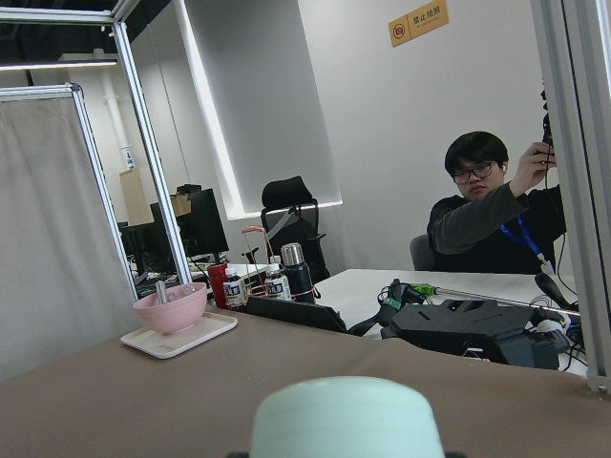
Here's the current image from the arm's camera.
[INFO] depth of the spot at <18, 349>: 1.58 m
[INFO] closer to viewer the spot at <53, 336> vs the spot at <544, 412>: the spot at <544, 412>
[INFO] the spot at <489, 343>-to-spot at <402, 177> depth gap: 2.23 m
[INFO] the spot at <515, 197> or the spot at <61, 238> in front: the spot at <515, 197>
[INFO] distance the spot at <18, 349> to the spot at <402, 177>: 2.29 m
